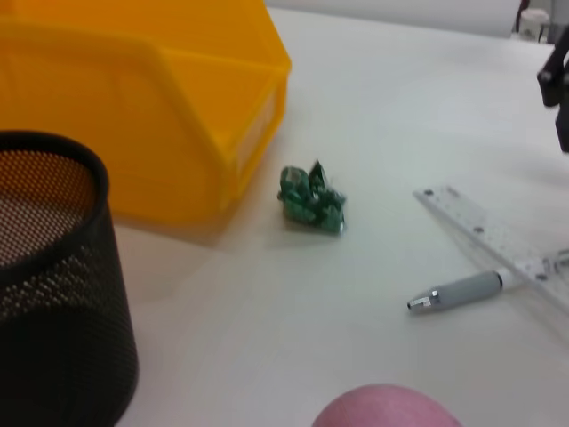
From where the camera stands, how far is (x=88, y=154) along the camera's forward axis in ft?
0.669

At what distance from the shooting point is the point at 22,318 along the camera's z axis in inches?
6.53

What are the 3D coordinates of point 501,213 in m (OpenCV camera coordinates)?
(0.147, -0.001, 0.357)

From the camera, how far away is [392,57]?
22.10 inches

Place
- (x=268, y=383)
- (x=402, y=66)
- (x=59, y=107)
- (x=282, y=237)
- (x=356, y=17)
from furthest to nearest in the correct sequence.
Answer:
1. (x=356, y=17)
2. (x=402, y=66)
3. (x=282, y=237)
4. (x=59, y=107)
5. (x=268, y=383)

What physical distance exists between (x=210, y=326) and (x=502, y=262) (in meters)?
0.170

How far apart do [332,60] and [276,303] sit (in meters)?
0.337

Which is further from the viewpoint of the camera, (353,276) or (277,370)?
(353,276)

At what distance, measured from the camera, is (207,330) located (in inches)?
10.70

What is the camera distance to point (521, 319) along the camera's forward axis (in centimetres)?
28.6

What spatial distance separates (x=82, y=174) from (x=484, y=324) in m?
0.209

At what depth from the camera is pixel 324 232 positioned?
1.100 feet

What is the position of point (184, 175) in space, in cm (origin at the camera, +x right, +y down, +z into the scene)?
(-5.1, -2.2, 29.6)

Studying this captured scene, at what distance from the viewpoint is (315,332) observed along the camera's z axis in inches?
10.76

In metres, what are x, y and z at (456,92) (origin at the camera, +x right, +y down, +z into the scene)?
(0.163, -0.113, 0.500)

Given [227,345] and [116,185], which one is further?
[116,185]

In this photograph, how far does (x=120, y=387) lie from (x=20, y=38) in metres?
0.173

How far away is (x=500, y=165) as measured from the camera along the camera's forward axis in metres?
0.404

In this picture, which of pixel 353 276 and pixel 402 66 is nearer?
pixel 353 276

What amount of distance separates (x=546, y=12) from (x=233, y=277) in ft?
5.781

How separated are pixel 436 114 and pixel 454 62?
0.399 ft

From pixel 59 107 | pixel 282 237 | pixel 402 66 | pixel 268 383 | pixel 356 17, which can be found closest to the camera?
pixel 268 383

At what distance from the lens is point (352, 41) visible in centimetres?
59.1
